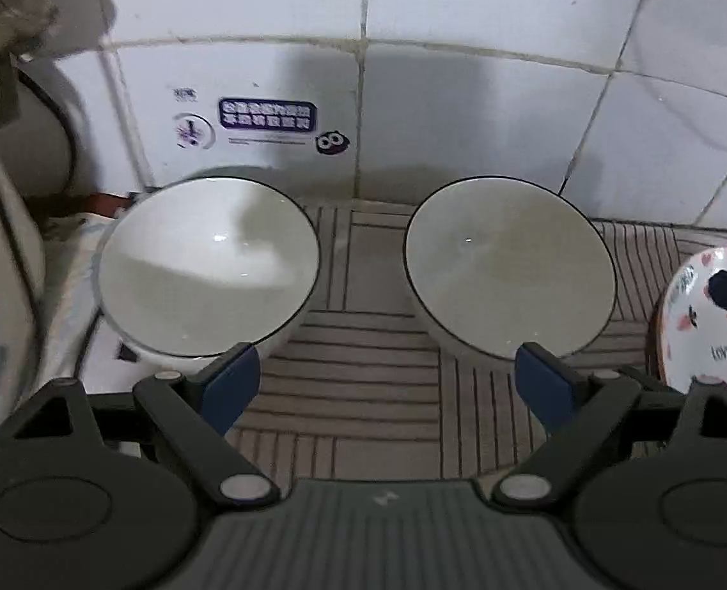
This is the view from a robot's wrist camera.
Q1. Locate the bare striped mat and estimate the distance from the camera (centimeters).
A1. column 371, row 355, 26.6 centimetres

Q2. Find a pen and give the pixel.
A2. no pen in this image

